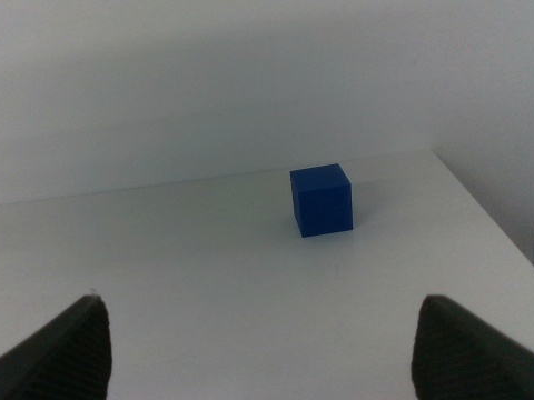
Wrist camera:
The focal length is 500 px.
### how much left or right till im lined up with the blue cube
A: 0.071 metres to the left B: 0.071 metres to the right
B

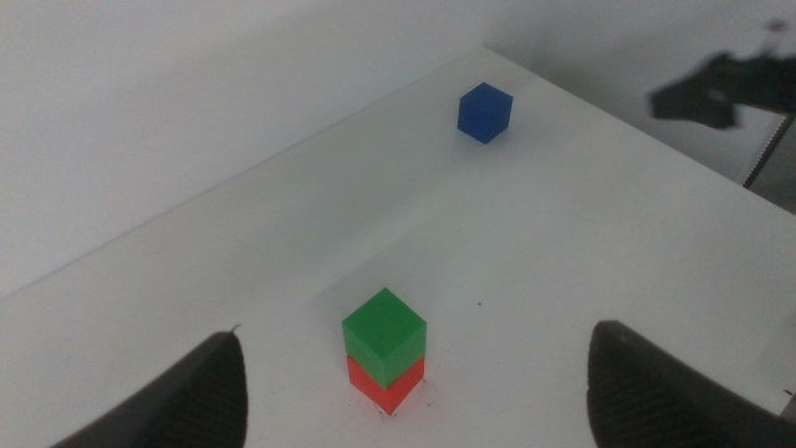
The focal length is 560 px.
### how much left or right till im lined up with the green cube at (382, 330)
0.016 metres to the left

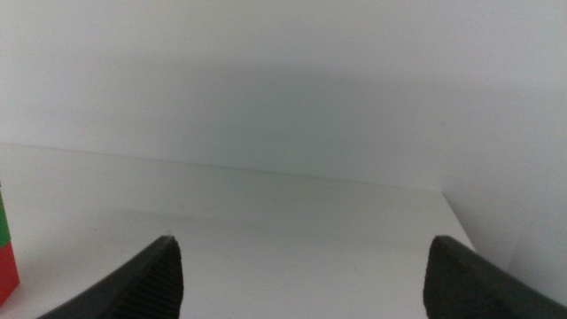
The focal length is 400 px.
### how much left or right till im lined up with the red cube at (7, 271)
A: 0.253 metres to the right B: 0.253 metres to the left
B

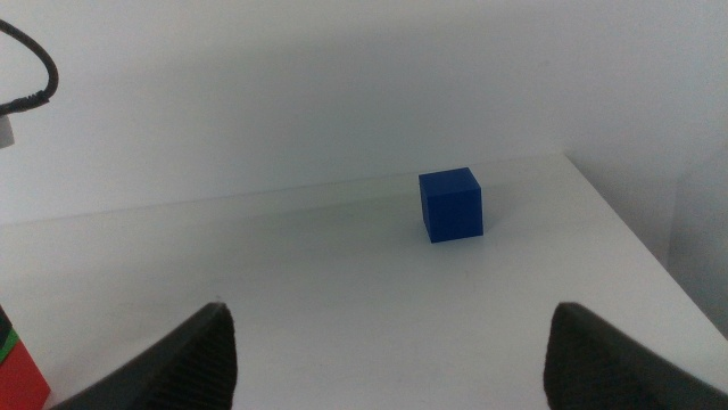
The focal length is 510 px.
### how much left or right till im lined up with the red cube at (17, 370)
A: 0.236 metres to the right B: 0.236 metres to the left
B

